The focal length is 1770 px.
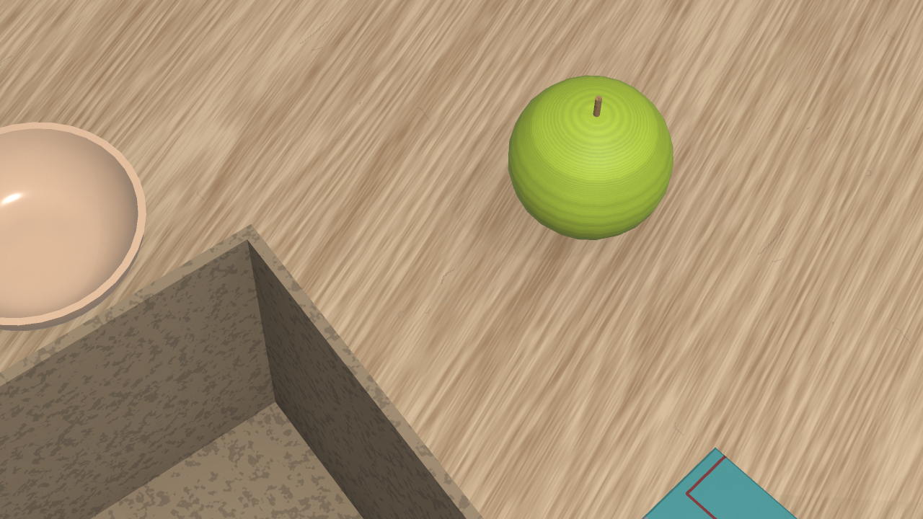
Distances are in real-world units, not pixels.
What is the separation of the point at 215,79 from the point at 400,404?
168 millimetres

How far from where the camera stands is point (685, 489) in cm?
56.8

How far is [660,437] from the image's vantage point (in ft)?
2.146

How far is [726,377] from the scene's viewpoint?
66.7 centimetres

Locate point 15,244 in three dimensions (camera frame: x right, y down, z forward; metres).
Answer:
(-0.173, -0.006, 0.687)

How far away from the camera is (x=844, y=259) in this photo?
69.4 centimetres

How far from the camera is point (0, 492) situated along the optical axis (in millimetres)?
576

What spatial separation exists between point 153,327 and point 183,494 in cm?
10.0

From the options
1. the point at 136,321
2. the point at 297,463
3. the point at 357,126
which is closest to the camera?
the point at 136,321

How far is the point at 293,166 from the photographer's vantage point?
712mm

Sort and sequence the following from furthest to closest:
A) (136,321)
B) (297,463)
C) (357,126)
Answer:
1. (357,126)
2. (297,463)
3. (136,321)

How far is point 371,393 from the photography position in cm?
52.8

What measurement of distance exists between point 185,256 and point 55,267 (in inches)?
1.95

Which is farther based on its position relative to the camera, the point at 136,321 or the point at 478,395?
the point at 478,395

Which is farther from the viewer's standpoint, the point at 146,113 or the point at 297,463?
the point at 146,113

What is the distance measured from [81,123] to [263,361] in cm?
15.8

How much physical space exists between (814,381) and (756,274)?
1.96 inches

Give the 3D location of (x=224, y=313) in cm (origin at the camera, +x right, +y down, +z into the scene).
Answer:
(-7.8, 1.8, 58.1)

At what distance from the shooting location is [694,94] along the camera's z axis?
0.733m

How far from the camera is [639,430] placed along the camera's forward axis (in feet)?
2.149

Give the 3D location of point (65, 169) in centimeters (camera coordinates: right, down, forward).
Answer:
(-15.6, -3.5, 69.5)

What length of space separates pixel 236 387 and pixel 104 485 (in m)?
0.057

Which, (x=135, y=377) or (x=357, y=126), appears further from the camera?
(x=357, y=126)
